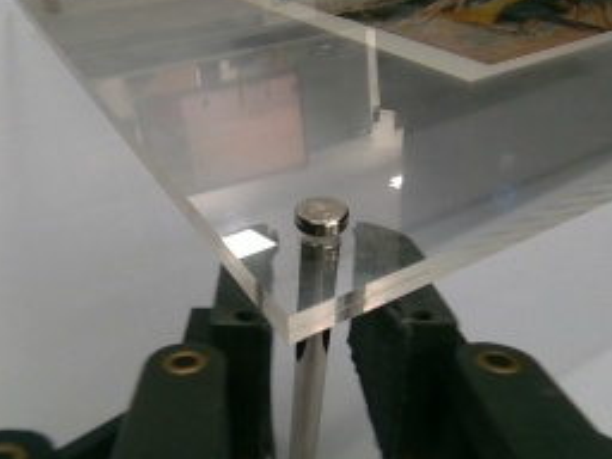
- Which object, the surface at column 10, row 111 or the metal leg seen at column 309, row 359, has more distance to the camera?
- That's the surface at column 10, row 111.
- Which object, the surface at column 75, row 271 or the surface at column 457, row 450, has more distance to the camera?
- That's the surface at column 75, row 271.
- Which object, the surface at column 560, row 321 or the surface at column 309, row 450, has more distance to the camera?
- That's the surface at column 560, row 321.
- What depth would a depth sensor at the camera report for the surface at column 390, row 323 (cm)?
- That's 7.9 cm.
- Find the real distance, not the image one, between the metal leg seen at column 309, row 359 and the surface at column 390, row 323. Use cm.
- The distance is about 1.6 cm.
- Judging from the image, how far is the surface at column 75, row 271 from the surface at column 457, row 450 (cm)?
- It comes to 11.2 cm.
